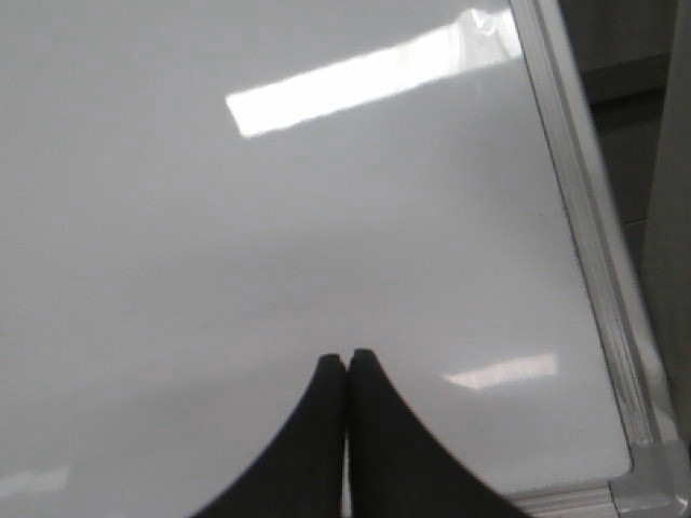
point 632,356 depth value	219 millimetres
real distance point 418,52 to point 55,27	179 millimetres
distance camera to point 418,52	253 millimetres
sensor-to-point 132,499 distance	233 millimetres
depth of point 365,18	258 millimetres
